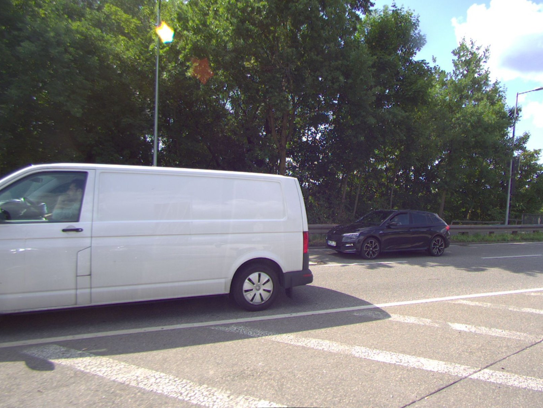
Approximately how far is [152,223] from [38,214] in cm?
134

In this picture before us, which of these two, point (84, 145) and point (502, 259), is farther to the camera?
point (84, 145)

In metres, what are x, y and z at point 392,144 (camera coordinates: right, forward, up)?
(8.16, 22.08, 3.84)

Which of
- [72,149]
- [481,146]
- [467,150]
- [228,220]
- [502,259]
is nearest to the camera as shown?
[228,220]

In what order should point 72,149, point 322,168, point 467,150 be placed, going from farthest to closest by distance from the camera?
point 467,150 → point 322,168 → point 72,149

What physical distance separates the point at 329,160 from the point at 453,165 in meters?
8.05

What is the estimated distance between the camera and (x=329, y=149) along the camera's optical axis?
16343 mm

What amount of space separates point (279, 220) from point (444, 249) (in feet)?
26.8

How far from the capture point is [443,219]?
10.7 m

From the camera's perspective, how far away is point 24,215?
12.6 feet

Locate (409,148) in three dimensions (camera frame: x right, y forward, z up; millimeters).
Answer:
(6352, 14939, 2457)

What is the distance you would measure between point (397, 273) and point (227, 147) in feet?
43.9

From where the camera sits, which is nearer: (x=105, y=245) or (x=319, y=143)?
(x=105, y=245)

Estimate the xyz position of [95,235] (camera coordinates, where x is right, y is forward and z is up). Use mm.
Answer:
(-2039, 4035, -353)

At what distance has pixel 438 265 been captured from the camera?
8409 mm

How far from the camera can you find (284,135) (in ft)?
53.3

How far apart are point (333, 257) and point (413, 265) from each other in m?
2.24

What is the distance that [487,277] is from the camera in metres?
6.92

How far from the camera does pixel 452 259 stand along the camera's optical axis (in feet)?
30.9

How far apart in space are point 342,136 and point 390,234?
6968mm

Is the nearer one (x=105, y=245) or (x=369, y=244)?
(x=105, y=245)

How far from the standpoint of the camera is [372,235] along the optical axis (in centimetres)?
974

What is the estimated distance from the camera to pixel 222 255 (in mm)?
4517
